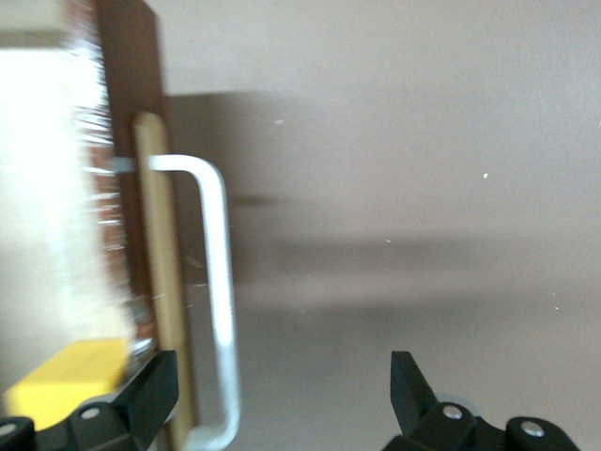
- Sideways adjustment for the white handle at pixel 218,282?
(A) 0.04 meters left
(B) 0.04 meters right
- A
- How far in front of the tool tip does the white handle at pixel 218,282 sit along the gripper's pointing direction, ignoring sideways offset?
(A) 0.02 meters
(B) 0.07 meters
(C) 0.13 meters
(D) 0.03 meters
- D
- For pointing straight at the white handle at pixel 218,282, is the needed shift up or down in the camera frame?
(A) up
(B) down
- A
